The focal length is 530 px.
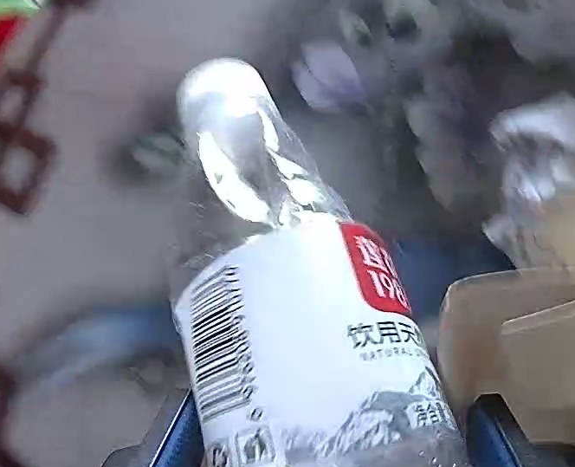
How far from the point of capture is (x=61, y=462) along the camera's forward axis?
183 millimetres

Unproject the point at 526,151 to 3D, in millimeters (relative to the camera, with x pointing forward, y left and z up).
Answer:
(115, -56, 20)

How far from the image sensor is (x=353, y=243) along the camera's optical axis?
0.383 ft

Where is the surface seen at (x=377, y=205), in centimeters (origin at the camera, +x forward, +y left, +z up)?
(17.4, -3.0, 0.9)

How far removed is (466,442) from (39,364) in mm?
170

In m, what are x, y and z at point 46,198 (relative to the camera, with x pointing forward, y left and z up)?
(0.217, 0.107, 0.016)

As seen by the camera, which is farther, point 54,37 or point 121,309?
point 54,37

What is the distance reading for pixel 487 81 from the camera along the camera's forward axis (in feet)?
0.574

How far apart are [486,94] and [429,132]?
2.6 centimetres

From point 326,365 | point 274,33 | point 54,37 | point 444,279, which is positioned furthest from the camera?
point 54,37

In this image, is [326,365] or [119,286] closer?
[326,365]

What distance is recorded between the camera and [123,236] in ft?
0.654

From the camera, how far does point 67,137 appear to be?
223mm

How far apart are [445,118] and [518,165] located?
65 millimetres

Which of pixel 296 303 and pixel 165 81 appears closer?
pixel 296 303

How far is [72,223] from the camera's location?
8.23 inches

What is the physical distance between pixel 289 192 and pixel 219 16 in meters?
0.129

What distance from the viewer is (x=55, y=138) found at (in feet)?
0.739

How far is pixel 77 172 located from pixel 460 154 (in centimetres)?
15.5

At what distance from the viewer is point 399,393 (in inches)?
3.87

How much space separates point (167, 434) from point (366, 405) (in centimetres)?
4.0

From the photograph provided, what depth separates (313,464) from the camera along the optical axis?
9.0 cm

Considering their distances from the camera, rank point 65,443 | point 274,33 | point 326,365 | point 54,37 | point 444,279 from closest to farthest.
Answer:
point 326,365
point 444,279
point 65,443
point 274,33
point 54,37
